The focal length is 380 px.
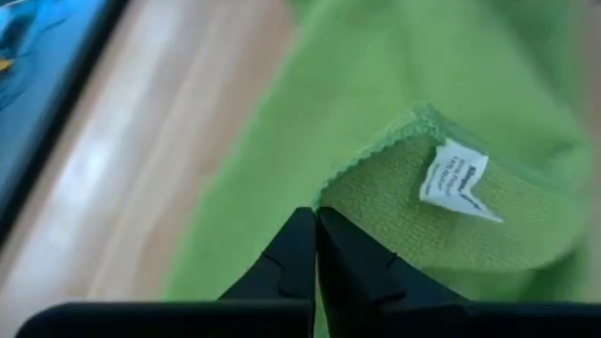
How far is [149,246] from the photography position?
28.3cm

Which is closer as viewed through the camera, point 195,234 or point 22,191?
point 195,234

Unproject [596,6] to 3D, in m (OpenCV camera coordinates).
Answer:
(0.161, -0.089, 0.214)

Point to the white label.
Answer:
(455, 179)

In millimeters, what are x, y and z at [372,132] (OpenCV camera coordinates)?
(44, -22, 237)

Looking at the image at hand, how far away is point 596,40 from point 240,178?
0.721ft

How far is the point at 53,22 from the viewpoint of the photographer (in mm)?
2514

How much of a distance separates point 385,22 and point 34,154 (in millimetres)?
367

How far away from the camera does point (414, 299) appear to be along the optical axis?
0.060 metres

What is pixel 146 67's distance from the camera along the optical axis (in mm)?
369

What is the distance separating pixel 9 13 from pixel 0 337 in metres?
3.212

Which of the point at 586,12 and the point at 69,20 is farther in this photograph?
the point at 69,20

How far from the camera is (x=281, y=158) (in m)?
0.258

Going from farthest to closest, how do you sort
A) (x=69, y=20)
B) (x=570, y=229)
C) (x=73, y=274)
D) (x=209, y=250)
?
(x=69, y=20), (x=73, y=274), (x=209, y=250), (x=570, y=229)

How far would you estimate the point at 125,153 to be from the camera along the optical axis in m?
0.334

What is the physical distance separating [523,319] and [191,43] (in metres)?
0.365

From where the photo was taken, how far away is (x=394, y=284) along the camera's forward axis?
65 millimetres

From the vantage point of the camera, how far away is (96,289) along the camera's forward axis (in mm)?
289
